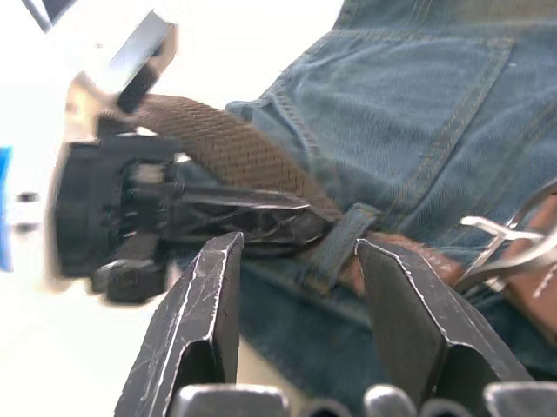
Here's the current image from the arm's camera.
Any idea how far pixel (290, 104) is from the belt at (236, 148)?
Approx. 4.1 inches
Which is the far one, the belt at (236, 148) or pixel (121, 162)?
The belt at (236, 148)
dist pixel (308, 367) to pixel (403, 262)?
Approx. 2.8 inches
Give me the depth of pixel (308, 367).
Approx. 5.1 inches
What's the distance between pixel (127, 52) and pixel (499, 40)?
Approx. 9.8 inches
